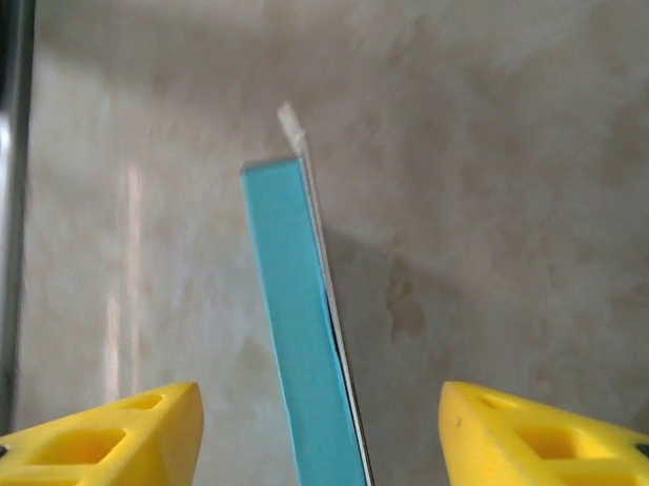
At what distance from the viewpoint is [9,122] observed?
310 millimetres

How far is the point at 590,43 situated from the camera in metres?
0.343

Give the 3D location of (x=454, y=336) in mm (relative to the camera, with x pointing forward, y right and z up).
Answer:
(303, 95, -68)

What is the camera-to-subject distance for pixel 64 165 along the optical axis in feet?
1.007

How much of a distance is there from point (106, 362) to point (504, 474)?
292 mm

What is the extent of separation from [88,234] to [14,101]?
12.2 cm

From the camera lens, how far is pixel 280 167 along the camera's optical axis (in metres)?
0.181

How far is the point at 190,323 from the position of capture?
0.295m

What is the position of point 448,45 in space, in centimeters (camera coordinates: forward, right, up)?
(33.7, 10.1, 16.0)

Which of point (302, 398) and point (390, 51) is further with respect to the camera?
point (390, 51)

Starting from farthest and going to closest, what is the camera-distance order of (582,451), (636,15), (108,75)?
1. (636,15)
2. (108,75)
3. (582,451)

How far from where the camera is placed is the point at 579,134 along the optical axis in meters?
0.331

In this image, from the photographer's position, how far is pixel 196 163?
0.312 m

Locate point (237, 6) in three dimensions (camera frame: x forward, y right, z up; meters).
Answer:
(0.333, -0.071, 0.191)

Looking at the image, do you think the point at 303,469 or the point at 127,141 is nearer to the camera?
the point at 303,469

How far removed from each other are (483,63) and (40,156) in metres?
0.353

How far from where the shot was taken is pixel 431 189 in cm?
31.8

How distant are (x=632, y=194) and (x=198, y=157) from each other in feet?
1.114

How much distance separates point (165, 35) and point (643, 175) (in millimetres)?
395

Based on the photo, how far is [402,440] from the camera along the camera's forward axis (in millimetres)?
290

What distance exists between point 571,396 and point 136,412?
32.2cm

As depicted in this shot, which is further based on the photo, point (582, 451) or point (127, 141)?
point (127, 141)

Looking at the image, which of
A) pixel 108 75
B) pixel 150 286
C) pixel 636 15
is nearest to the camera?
pixel 150 286
